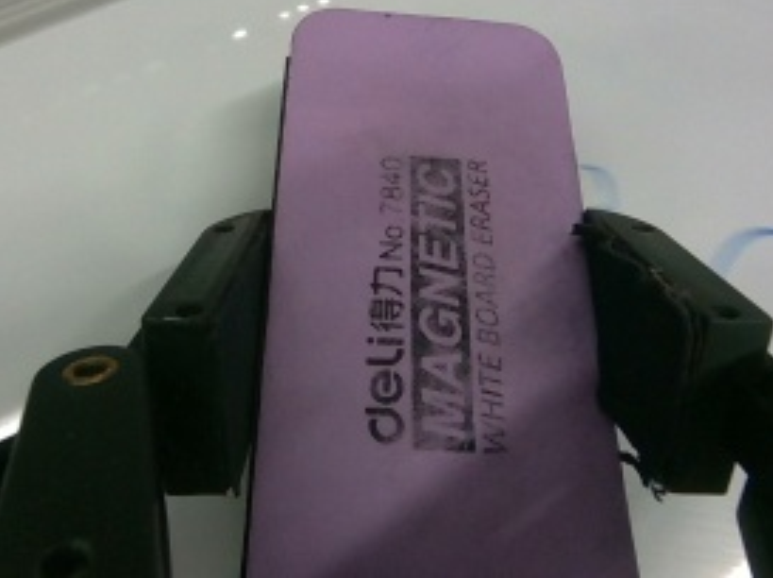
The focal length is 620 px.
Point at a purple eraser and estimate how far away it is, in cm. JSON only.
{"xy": [437, 449], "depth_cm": 7.7}
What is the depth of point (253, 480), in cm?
7.4
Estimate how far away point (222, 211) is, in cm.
12.9
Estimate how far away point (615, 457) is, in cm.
7.9
